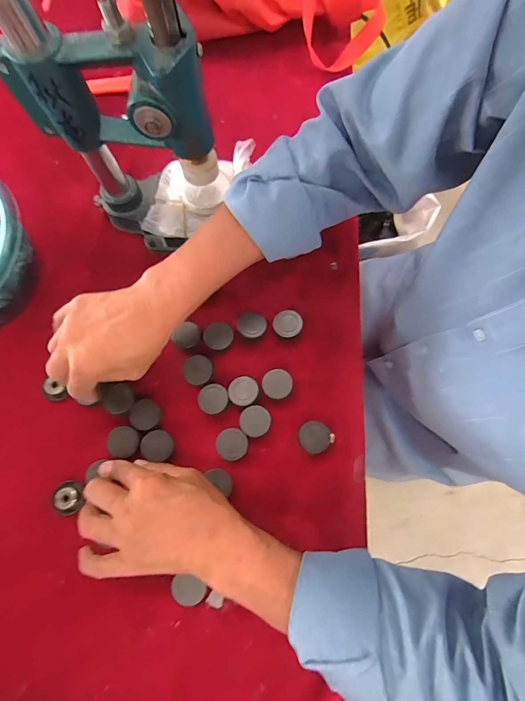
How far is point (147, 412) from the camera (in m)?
0.374
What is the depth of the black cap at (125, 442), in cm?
37.2
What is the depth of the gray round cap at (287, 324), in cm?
39.7
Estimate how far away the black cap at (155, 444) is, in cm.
37.1
